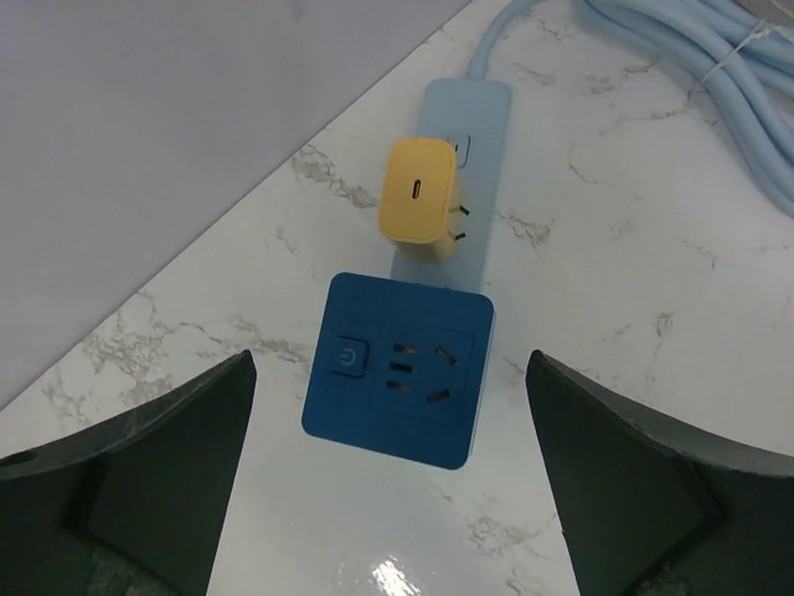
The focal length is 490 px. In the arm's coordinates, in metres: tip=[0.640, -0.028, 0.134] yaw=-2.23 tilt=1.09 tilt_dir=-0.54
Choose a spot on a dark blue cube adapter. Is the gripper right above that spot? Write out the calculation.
Dark blue cube adapter: at (397, 385)
Spot straight below the gripper: (400, 370)
Error right in the image ≈ -0.002 m
Error up in the image ≈ -0.005 m
Image right, in the arm's axes = (cos(yaw), sin(yaw)) = (cos(-2.23), sin(-2.23)) = (-0.612, -0.790)
Image up, in the arm's axes = (-sin(yaw), cos(yaw)) = (0.790, -0.612)
Move = error right × image right + error up × image up = -0.002 × (-0.612, -0.790) + (-0.005) × (0.790, -0.612) = (-0.003, 0.005) m
New position = tip + move = (0.640, -0.028) + (-0.003, 0.005) = (0.637, -0.023) m
Distance to move = √((-0.003)² + 0.005²) = 0.006 m
Lined up (within 0.02 m)? 0.006 < 0.02, so yes
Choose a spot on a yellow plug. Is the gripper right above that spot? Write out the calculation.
Yellow plug: at (419, 196)
Spot straight below the gripper: (400, 370)
Error right in the image ≈ 0.006 m
Error up in the image ≈ 0.068 m
Image right, in the arm's axes = (cos(yaw), sin(yaw)) = (cos(-2.23), sin(-2.23)) = (-0.612, -0.790)
Image up, in the arm's axes = (-sin(yaw), cos(yaw)) = (0.790, -0.612)
Move = error right × image right + error up × image up = 0.006 × (-0.612, -0.790) + 0.068 × (0.790, -0.612) = (0.050, -0.046) m
New position = tip + move = (0.640, -0.028) + (0.050, -0.046) = (0.690, -0.074) m
Distance to move = √(0.050² + (-0.046)²) = 0.068 m
Lined up (within 0.02 m)? 0.068 ≥ 0.02, so no
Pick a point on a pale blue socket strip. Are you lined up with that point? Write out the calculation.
Pale blue socket strip: at (486, 123)
Spot straight below the gripper: (400, 370)
Error right in the image ≈ 0.033 m
Error up in the image ≈ 0.124 m
Image right, in the arm's axes = (cos(yaw), sin(yaw)) = (cos(-2.23), sin(-2.23)) = (-0.612, -0.790)
Image up, in the arm's axes = (-sin(yaw), cos(yaw)) = (0.790, -0.612)
Move = error right × image right + error up × image up = 0.033 × (-0.612, -0.790) + 0.124 × (0.790, -0.612) = (0.078, -0.102) m
New position = tip + move = (0.640, -0.028) + (0.078, -0.102) = (0.718, -0.130) m
Distance to move = √(0.078² + (-0.102)²) = 0.128 m
Lined up (within 0.02 m)? 0.128 ≥ 0.02, so no
